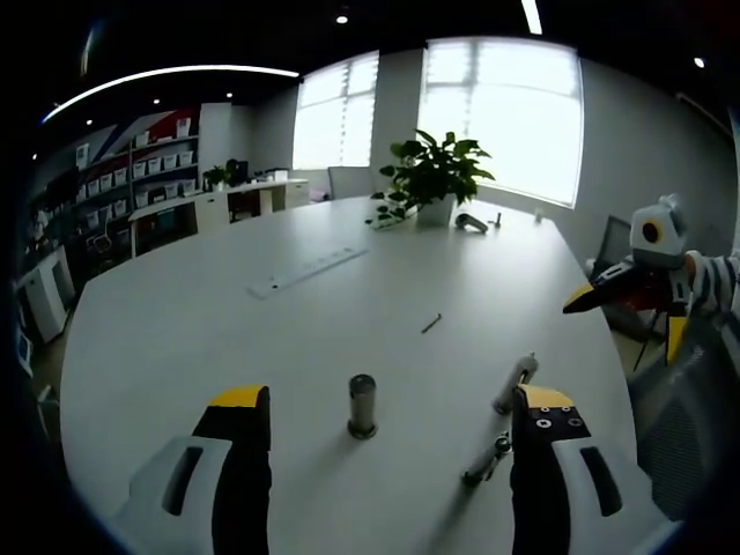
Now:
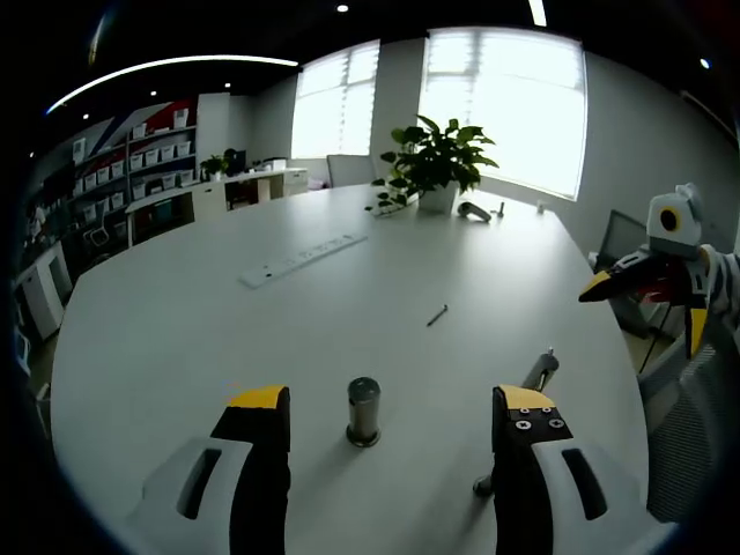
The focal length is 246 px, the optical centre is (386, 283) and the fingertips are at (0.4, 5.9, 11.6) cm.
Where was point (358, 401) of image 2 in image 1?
[358, 394]
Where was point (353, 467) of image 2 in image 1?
[352, 458]
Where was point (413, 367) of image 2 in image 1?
[408, 369]
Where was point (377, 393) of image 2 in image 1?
[373, 388]
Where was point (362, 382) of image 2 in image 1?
[360, 378]
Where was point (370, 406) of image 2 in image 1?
[368, 400]
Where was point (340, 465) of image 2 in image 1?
[340, 456]
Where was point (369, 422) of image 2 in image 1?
[367, 415]
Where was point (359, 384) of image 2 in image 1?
[358, 380]
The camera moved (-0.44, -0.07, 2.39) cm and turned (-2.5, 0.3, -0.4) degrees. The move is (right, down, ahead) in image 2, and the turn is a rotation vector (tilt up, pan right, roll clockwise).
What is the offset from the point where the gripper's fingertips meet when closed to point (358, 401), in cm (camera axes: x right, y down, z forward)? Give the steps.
In image 1: (358, 394)
Lens distortion: small
With the camera's turn undone = (358, 394) rotated by (2.5, -0.3, 0.4) degrees = (356, 381)
Disparity in y = 381 − 401 = -20 px
Pixels from centre = 381 − 283 = 98 px
Depth = (focal length × move down − pixels from centre × move ahead) / disparity = (246 × (-0.07) − 98 × 2.39) / (-20) = (-17.22 − 234.22) / (-20) = -251.44 / (-20) = 12.6 cm
Right of the camera ≈ -1.6 cm
Down from the camera ≈ 6.6 cm
From the fingertips = (right, down, depth) − fingertips = (-1.6, 6.6, 12.6) − (0.4, 5.9, 11.6) = (-2.0, 0.7, 1.0) cm
Would the fingertips close on that exact spot? maybe
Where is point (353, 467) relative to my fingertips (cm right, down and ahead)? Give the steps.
In image 1: (352, 458)
Lens distortion: too large to triangulate
Depth by eye ≈ 13.9 cm
Right of the camera ≈ -2.4 cm
Down from the camera ≈ 13.2 cm
From the fingertips = (right, down, depth) − fingertips = (-2.4, 13.2, 13.9) − (0.4, 5.9, 11.6) = (-2.8, 7.3, 2.3) cm
Would the fingertips close on that exact spot? no
